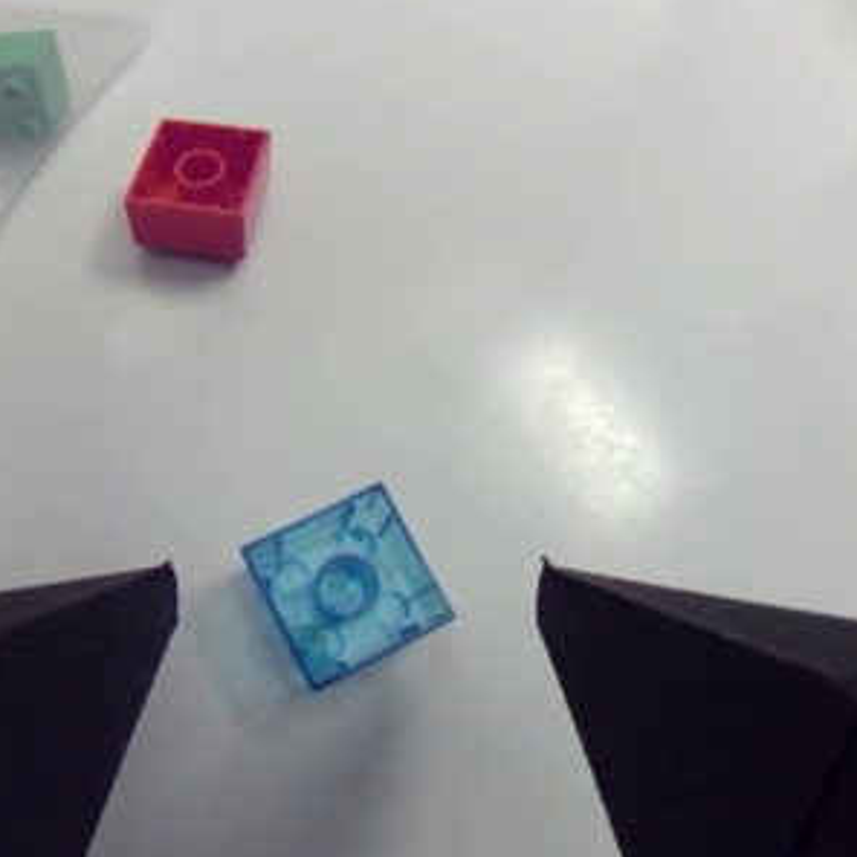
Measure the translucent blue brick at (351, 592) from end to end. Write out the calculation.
True size ≈ 3.0 cm
Edge pixels: (313, 516), (383, 653)
Size in the image = sqrt((383 - 313)^2 + (653 - 516)^2) = 154 px
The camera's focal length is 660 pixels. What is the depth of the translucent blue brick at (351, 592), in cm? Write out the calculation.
Distance = focal length * true size / size in the image = 660 * 3.0 / 154 = 12.9 cm
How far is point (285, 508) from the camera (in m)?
0.150
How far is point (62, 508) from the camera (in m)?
0.144
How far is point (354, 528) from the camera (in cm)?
12.9
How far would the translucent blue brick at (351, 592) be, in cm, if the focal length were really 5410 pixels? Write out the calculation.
Distance = focal length * true size / size in the image = 5410 * 3.0 / 154 = 105.4 cm
